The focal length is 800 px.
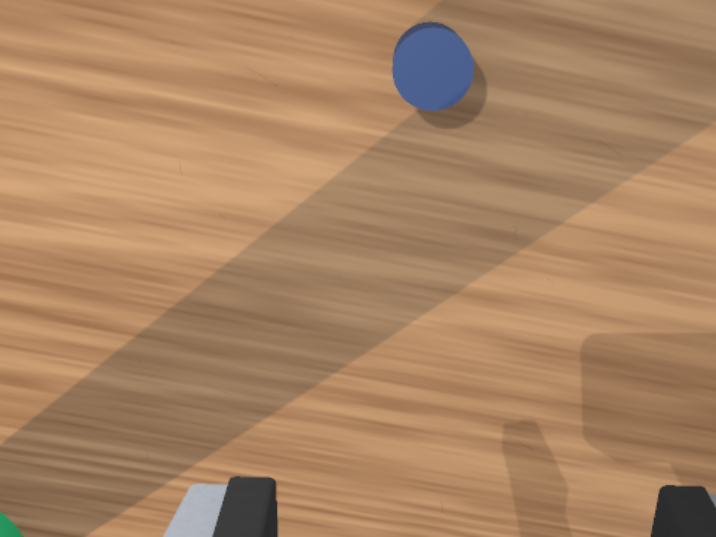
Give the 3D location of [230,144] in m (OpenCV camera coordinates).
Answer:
(-0.057, -0.056, 0.364)

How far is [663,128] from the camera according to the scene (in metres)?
0.351

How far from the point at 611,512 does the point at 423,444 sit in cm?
10.9

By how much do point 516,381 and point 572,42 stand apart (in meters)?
0.165

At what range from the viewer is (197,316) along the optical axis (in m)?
0.395

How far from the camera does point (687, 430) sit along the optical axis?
15.90 inches

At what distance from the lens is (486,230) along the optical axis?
372 mm

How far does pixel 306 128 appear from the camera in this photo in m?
0.360

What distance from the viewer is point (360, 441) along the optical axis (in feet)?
1.362

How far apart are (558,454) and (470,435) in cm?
4.7

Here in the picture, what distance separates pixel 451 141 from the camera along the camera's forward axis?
35.8 cm

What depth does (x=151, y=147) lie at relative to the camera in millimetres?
367

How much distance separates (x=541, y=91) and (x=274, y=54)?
0.118m

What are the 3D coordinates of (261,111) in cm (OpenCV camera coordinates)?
(-4.3, -7.0, 35.8)
